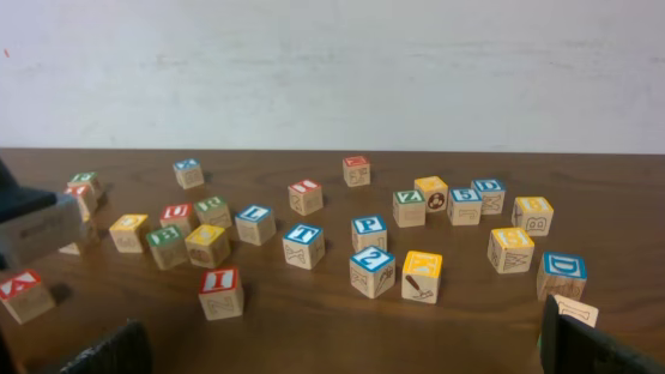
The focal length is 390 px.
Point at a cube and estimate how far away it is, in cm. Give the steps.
Position in the image: (373, 263)
Endpoints: (372, 246), (372, 297)
Size in the image = 297 - 246 = 51 px
Actual size ~ 4.5 cm
Depth = focal length * actual size / size in the image = 390 * 4.5 / 51 = 34.4 cm
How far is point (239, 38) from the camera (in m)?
0.568
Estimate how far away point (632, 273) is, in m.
0.356
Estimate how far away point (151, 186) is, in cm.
55.9
